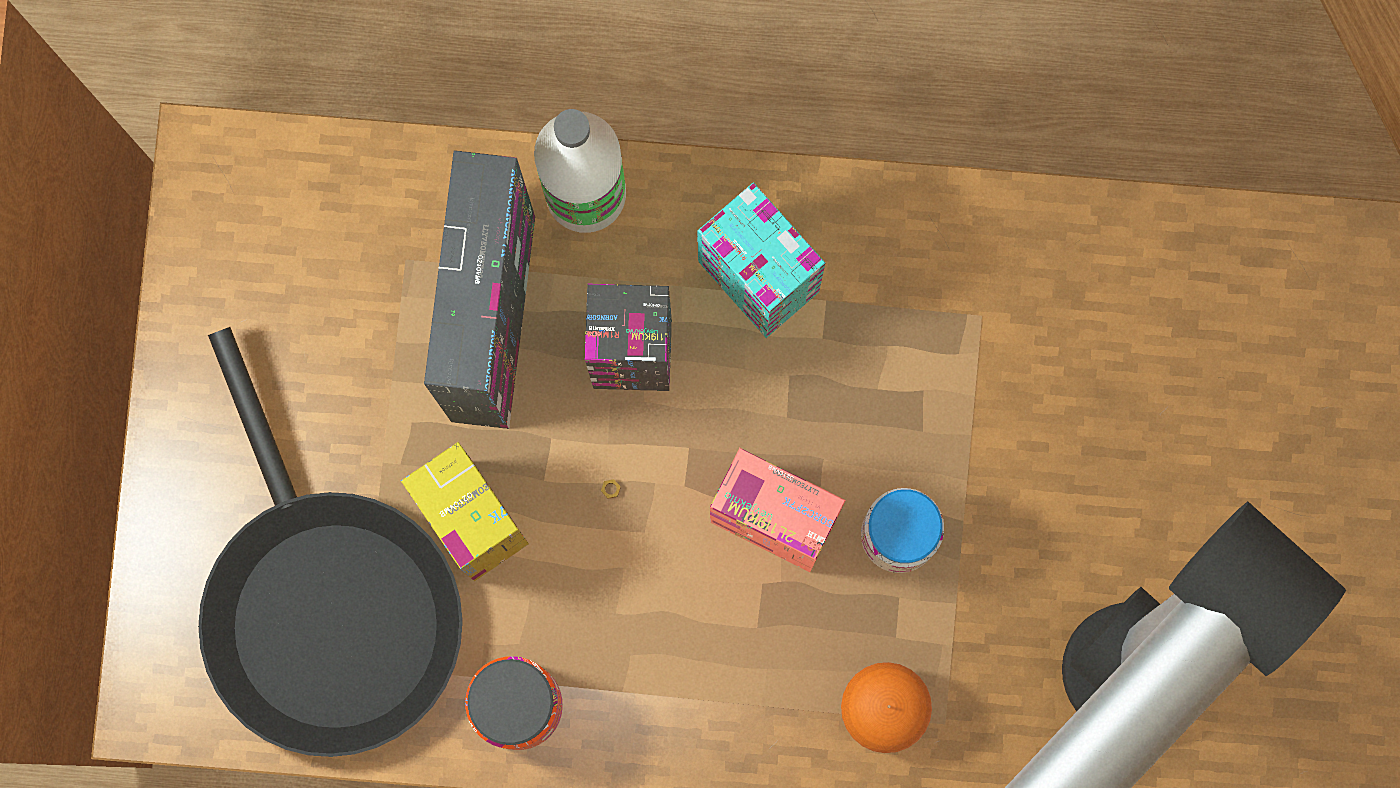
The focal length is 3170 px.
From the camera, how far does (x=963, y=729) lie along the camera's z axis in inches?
114.59

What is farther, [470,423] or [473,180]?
[470,423]

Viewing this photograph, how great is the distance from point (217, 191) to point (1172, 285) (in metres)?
0.898

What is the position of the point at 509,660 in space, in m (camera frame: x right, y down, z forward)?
(-0.168, 0.235, 2.796)

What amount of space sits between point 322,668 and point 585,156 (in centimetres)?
55.0

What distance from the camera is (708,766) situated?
114.46 inches

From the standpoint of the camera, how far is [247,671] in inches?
114.76

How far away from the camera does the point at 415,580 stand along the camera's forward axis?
292.4 centimetres

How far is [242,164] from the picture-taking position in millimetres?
2978

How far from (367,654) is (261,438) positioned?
8.72 inches

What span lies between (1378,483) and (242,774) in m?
1.397

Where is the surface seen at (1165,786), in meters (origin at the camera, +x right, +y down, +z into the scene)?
(0.426, 0.359, 2.903)

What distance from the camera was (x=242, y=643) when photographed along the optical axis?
2918 mm

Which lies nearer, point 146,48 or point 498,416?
point 498,416

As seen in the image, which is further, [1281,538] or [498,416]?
[498,416]

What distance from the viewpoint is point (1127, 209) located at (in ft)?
9.742

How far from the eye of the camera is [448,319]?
267.1cm
